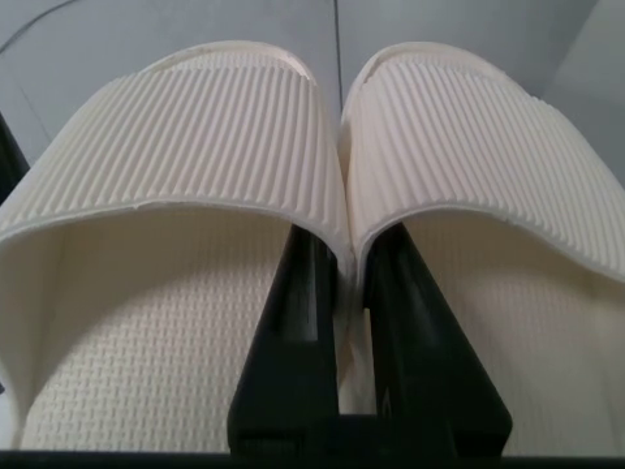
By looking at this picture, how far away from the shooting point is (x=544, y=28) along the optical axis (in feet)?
0.923

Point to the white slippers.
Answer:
(162, 170)

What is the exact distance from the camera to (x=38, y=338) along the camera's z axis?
0.125m

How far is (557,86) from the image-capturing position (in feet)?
0.992

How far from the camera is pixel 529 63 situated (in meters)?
0.309

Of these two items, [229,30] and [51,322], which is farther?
[229,30]

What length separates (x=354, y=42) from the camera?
1.632ft

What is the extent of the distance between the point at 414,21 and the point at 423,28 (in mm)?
13

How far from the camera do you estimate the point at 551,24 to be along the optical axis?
27.7 cm

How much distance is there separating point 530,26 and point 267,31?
0.707m

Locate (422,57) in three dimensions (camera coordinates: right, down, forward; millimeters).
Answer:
(46, -75, 178)

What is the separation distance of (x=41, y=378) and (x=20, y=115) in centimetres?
107.4

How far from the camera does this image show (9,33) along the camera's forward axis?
1.056 m

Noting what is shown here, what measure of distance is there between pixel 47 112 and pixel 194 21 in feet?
1.270

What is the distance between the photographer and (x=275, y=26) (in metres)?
0.891

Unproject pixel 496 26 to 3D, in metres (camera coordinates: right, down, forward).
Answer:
(0.138, -0.156, 0.314)
